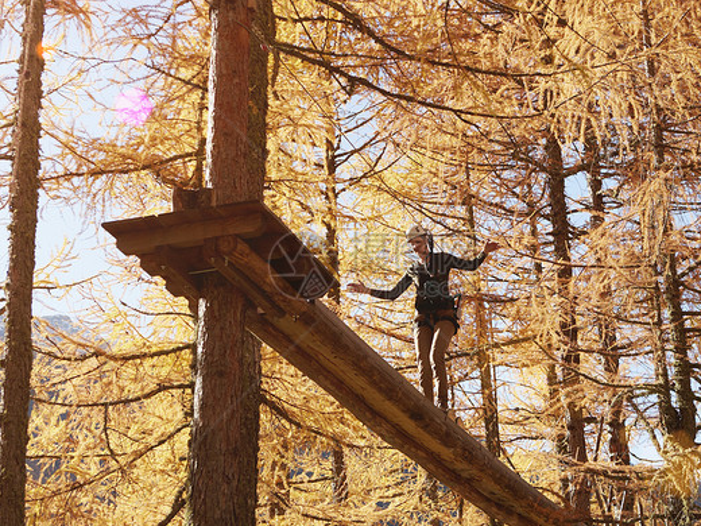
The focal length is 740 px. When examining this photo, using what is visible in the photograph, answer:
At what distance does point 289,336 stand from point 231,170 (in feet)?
3.84

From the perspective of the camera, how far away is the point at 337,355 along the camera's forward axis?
5.03 m

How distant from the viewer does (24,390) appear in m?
6.80

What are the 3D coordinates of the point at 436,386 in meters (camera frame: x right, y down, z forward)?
(0.82, 1.18, 7.08)

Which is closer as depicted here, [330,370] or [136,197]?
[330,370]

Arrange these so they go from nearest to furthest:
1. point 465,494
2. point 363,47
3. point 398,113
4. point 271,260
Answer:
point 271,260 < point 465,494 < point 363,47 < point 398,113

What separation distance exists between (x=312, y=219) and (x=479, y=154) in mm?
2938

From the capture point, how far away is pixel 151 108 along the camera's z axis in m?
8.67

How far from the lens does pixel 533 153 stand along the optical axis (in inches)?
446

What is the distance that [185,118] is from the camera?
9067 millimetres

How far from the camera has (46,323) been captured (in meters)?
8.28

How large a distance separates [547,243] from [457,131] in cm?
198

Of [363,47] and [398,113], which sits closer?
[363,47]

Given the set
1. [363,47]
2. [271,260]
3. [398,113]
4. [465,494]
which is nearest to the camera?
[271,260]

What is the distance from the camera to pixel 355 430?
32.6 ft

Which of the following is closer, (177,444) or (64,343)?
(64,343)

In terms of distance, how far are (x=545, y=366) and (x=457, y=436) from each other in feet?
16.1

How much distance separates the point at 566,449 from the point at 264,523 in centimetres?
423

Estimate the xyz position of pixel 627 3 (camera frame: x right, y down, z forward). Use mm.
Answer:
(2903, -2718, 7719)

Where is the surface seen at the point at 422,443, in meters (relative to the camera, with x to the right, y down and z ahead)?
(0.58, 1.44, 5.94)

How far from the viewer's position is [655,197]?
23.6 ft

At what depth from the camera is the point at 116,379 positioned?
897 centimetres

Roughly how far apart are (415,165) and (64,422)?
20.4 feet
